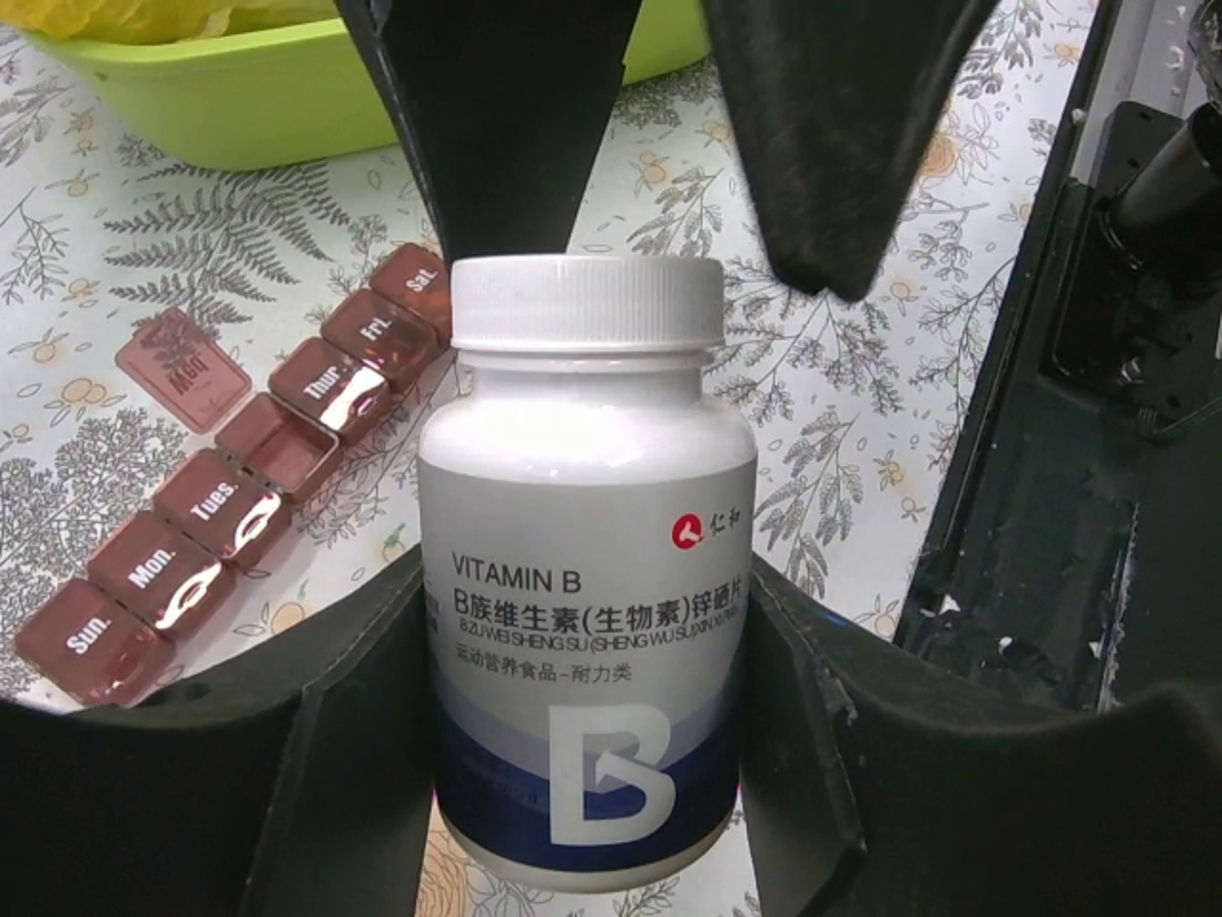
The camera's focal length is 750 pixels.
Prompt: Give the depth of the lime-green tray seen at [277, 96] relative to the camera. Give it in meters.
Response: Approx. 0.296 meters

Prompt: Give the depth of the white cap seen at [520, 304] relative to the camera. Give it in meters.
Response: Approx. 0.094 meters

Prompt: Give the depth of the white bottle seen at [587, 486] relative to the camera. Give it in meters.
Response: Approx. 0.090 meters

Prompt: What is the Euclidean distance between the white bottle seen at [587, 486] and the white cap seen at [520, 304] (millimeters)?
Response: Approx. 24 millimeters

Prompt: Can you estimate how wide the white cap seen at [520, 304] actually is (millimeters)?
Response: Approx. 12 millimeters

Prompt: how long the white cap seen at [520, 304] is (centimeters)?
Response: Approx. 3.6 centimeters

